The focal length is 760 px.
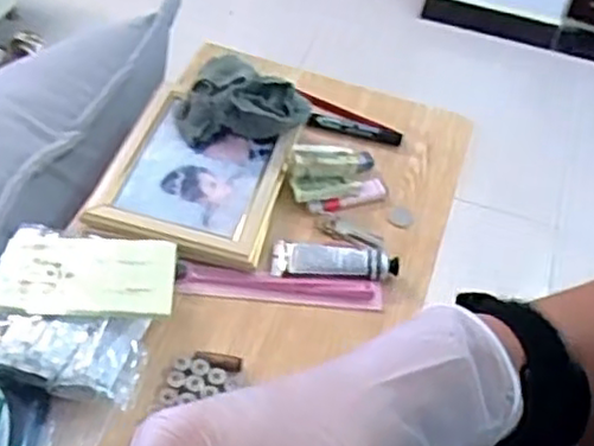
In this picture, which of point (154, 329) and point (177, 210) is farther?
point (177, 210)

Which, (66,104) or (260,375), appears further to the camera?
(66,104)

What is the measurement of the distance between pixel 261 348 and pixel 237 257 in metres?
0.081

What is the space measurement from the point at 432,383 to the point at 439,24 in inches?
96.69

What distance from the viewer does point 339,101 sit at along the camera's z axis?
2.773ft

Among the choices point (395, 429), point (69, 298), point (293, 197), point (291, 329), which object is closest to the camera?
point (395, 429)

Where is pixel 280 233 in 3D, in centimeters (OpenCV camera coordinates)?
(-1.5, 0.9, 69.9)

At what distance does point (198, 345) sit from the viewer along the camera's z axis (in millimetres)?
611

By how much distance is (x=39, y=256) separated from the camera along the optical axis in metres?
0.609

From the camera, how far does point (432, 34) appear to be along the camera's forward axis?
101.72 inches

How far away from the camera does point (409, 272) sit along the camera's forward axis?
68.0 cm

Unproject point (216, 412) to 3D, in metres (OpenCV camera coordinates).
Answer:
(-0.025, 0.058, 0.232)

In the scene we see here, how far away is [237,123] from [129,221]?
0.152 metres

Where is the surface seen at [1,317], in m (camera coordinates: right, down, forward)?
(-0.223, 0.071, 0.563)

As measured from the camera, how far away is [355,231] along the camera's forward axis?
715 millimetres

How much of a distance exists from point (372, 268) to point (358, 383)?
41.9cm

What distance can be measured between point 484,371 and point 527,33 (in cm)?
246.0

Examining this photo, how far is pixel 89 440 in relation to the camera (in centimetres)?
54.8

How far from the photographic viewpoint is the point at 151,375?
1.929ft

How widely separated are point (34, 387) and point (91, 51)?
408mm

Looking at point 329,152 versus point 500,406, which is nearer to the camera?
point 500,406

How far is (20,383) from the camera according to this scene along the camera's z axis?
0.549 metres

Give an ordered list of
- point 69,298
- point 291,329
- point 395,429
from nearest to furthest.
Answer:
point 395,429
point 69,298
point 291,329
